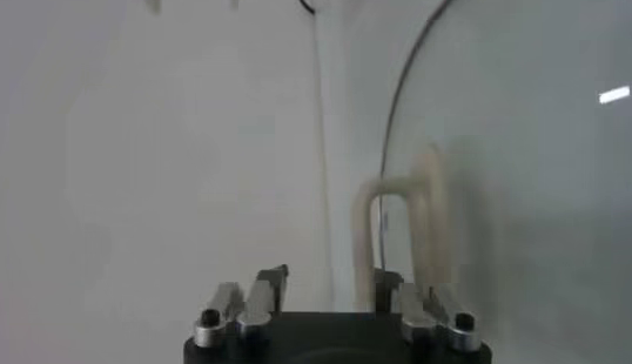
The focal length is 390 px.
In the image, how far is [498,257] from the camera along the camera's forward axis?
0.203 m

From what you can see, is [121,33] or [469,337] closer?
[469,337]

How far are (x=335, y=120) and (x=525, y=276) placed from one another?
356 millimetres

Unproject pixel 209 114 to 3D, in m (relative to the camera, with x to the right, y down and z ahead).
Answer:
(-0.154, -0.097, 0.559)

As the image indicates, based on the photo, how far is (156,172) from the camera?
1.772ft

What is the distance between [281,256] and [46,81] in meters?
0.409

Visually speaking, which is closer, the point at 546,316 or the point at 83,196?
the point at 546,316

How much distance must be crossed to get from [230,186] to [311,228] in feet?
0.431

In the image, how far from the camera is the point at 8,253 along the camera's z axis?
1.646 feet

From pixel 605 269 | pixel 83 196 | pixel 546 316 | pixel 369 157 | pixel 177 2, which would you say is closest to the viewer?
pixel 605 269

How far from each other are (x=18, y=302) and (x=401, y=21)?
0.573 meters

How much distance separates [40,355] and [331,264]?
1.324 ft

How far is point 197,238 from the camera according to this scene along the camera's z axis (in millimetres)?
539

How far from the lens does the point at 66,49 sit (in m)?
0.541

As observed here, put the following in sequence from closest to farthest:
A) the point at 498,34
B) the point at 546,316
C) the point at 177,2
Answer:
1. the point at 546,316
2. the point at 498,34
3. the point at 177,2

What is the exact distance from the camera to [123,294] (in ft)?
1.699

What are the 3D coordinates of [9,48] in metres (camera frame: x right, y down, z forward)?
(-0.426, -0.186, 0.530)

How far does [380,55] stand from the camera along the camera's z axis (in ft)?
1.166

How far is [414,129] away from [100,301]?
46.9cm

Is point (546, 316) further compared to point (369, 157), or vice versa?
point (369, 157)

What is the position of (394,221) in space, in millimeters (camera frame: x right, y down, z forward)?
(66, 33, 330)

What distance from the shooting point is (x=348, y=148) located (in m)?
0.456

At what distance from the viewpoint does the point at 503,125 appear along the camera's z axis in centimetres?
19.8
